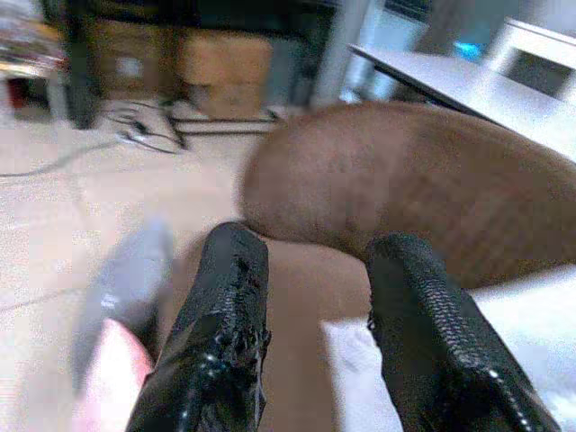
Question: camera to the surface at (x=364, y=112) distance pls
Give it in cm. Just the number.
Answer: 79.4

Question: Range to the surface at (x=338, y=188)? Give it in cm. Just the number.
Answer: 80.0

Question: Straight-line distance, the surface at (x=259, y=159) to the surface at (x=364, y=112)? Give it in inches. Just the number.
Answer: 9.8

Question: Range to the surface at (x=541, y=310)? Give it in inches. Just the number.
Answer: 18.2

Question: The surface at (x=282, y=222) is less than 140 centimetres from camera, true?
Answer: yes

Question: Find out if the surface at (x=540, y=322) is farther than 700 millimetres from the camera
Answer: no

